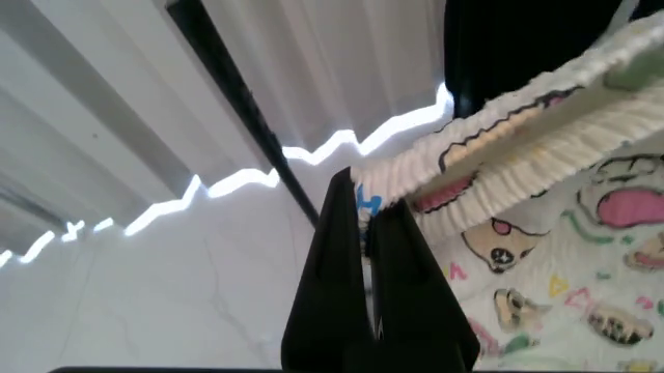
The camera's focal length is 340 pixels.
Could you tell me how far apart the point at (283, 115) and the point at (161, 26) really are, in meters? No need to be exact. -> About 0.38 m.
camera to the point at (415, 80) distance pls
Measure in meters. No need to be exact. -> The depth is 0.99 m.
Tell me how far into the scene the point at (31, 300) sits, measured from the camera. Measure in meters. No need to be exact. -> Close to 1.14 m.
How far does the point at (159, 127) sit from the point at (111, 159), in meters? No need to be exact. -> Best guess: 0.19 m.
Which is the closer of the two, the point at (130, 238) or the point at (159, 127)? -> The point at (159, 127) is the nearer one.
If I'm looking through this camera, how far away is the point at (161, 26), in meters? No need to be exact. -> Roughly 0.77 m from the viewpoint.
